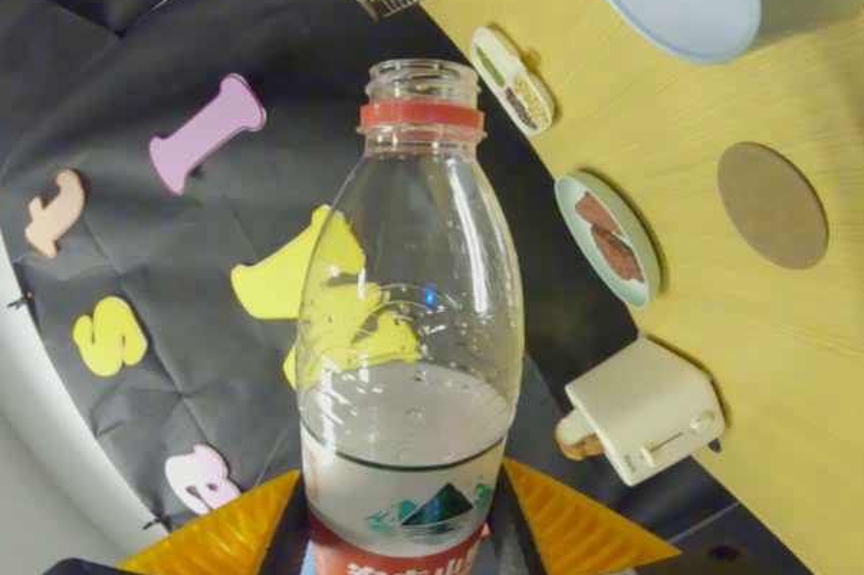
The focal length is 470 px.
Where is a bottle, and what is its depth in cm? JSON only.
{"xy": [408, 322], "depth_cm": 9.5}
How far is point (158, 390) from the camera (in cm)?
104.8
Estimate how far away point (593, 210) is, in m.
0.500
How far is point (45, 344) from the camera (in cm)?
117.6
